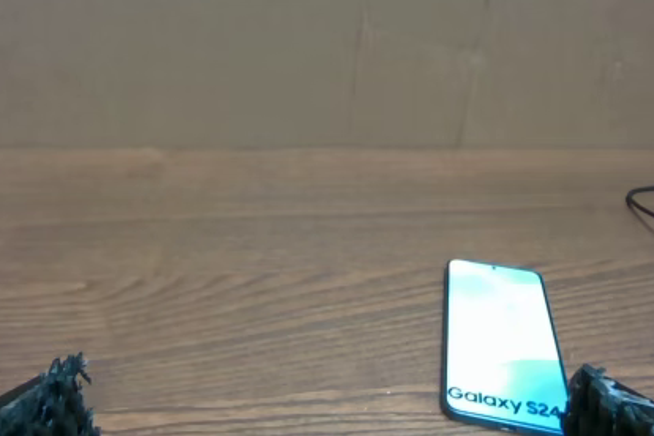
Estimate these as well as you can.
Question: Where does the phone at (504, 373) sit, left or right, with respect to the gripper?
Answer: Right

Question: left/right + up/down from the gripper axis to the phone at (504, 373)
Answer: Right by 10.7 cm, down by 15.4 cm

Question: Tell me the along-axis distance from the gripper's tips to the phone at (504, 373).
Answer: Approximately 17.0 cm

